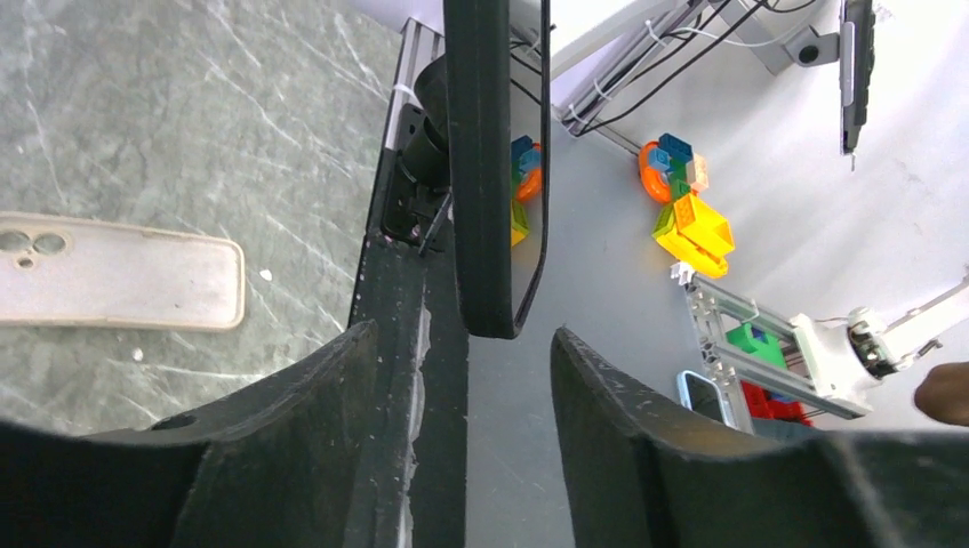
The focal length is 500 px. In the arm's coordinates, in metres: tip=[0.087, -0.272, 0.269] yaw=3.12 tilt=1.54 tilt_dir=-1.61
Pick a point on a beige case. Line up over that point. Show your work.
Beige case: at (91, 273)
Where the gripper would land: (271, 499)
Error right in the picture ≈ -0.152 m
Error up in the picture ≈ 0.122 m
Picture right, in the arm's axes = (cos(yaw), sin(yaw)) = (cos(3.12), sin(3.12)) = (-1.000, 0.022)
Picture up, in the arm's axes = (-sin(yaw), cos(yaw)) = (-0.022, -1.000)
Move = error right · picture right + error up · picture up = -0.152 · (-1.000, 0.022) + 0.122 · (-0.022, -1.000) = (0.149, -0.125) m
Goal = tip + move = (0.087, -0.272) + (0.149, -0.125) = (0.236, -0.397) m
Length of the move = √(0.149² + (-0.125)²) = 0.194 m
Already lined up (within 0.02 m)? 0.194 ≥ 0.02, so no
